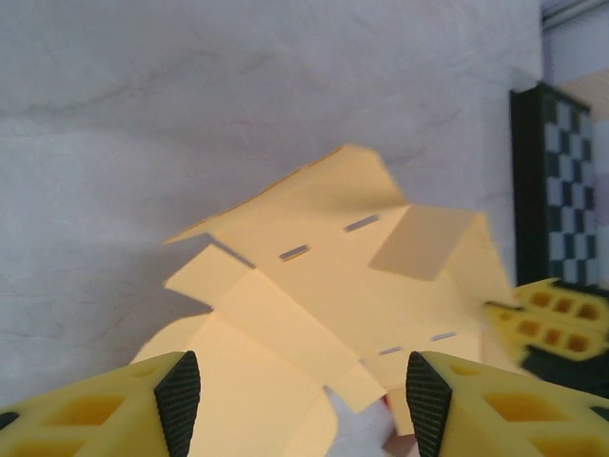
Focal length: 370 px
(1) Tell me how far into the scene pixel (576, 230) sits, measured from the camera.
Solution: Approximately 22.6 inches
(2) What's the camera depth reading for pixel (341, 325)?
Solution: Approximately 11.4 inches
(3) What's the depth to pixel (431, 269)?
Solution: Approximately 6.7 inches
(4) Which is nearest the camera out of pixel (535, 42) and pixel (105, 30)?
Solution: Pixel (105, 30)
